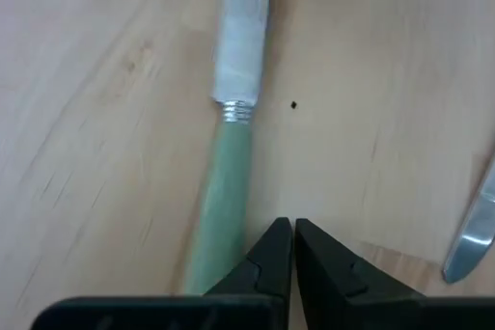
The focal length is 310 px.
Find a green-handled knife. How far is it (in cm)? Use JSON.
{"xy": [238, 51], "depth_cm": 12.1}
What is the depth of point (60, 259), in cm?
10.2
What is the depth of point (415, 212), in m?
0.12
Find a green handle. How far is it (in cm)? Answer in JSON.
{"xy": [219, 233], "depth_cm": 10.4}
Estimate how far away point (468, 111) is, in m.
0.13
